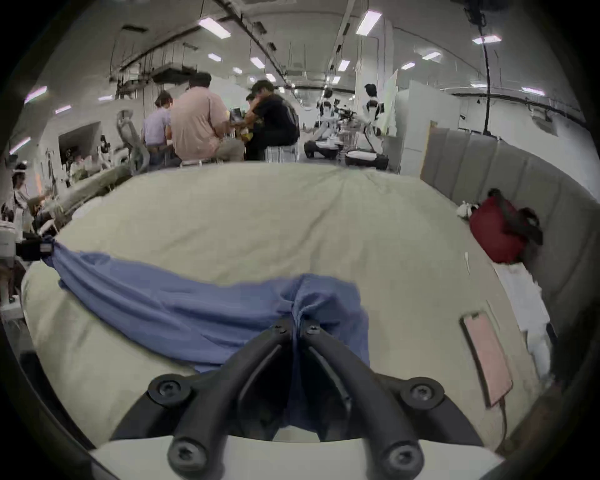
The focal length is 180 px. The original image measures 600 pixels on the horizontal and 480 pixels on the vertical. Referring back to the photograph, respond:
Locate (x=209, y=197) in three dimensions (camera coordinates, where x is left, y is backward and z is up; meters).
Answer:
(0.253, -0.446, 0.119)

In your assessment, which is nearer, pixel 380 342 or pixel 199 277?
pixel 380 342

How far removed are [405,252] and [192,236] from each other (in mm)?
404

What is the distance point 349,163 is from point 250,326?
9.225 ft

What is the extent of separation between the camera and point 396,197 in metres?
0.50

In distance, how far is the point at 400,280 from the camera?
0.24m

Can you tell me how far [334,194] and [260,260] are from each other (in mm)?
309

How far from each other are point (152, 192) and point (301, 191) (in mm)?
568

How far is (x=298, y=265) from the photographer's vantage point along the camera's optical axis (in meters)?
0.27

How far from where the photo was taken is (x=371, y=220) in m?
0.37

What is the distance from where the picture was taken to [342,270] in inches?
10.02

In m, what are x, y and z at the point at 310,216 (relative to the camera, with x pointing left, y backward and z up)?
(-0.022, -0.379, 0.052)

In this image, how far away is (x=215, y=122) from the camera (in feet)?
3.95

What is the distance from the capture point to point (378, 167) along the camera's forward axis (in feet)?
8.12

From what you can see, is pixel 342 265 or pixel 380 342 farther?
pixel 342 265

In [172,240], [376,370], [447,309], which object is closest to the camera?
[376,370]

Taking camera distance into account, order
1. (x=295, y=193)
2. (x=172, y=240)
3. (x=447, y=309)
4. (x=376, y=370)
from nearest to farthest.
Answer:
(x=376, y=370)
(x=447, y=309)
(x=172, y=240)
(x=295, y=193)

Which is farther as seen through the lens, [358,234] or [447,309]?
[358,234]

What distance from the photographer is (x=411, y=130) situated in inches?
78.89

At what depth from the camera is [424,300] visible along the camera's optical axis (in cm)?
20.3

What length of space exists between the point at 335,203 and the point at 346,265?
0.707 ft

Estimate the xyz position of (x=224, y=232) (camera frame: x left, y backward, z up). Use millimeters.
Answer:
(145, -323, 16)

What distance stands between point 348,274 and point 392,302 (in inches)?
2.97
